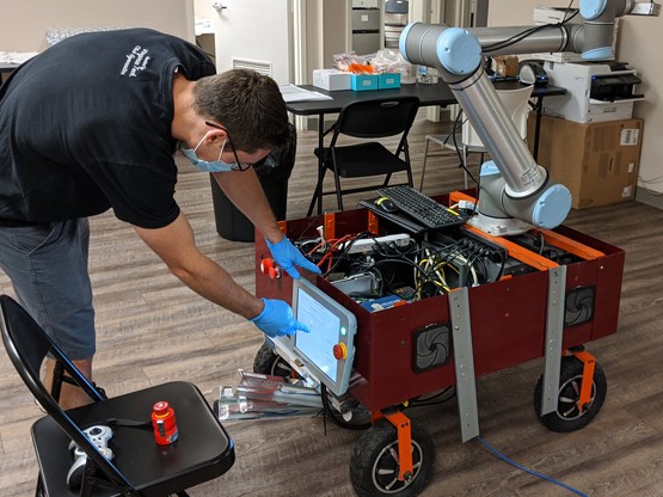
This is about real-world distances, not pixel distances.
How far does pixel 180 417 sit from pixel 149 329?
1.40 metres

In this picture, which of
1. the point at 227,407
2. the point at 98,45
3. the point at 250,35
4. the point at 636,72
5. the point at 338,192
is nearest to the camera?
the point at 98,45

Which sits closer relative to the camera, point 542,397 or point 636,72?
point 542,397

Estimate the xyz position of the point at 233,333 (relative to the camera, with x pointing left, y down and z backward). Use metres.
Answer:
(0.41, 0.36, -3.12)

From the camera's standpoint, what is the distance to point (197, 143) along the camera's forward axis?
5.55 ft

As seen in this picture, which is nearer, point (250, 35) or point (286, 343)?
point (286, 343)

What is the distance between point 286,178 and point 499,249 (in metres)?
1.82

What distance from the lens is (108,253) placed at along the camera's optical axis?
13.1 feet

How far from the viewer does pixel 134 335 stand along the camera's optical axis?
312 centimetres

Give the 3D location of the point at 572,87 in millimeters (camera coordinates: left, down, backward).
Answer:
(-1532, -1019, -4519)

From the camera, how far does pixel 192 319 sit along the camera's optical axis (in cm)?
325

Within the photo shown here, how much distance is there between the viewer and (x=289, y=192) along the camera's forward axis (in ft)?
16.1

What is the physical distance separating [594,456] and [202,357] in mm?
1503

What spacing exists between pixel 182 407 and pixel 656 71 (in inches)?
155

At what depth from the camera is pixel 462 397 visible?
7.06ft

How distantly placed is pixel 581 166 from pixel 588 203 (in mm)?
280

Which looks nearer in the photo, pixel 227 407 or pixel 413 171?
pixel 227 407

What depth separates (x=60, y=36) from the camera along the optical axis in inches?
216

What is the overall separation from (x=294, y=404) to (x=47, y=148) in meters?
1.15

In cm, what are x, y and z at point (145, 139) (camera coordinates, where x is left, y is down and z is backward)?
(41, -24, -160)

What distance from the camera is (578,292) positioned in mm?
2230

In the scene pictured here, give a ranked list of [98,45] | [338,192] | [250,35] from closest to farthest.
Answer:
[98,45], [338,192], [250,35]

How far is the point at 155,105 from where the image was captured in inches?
64.1
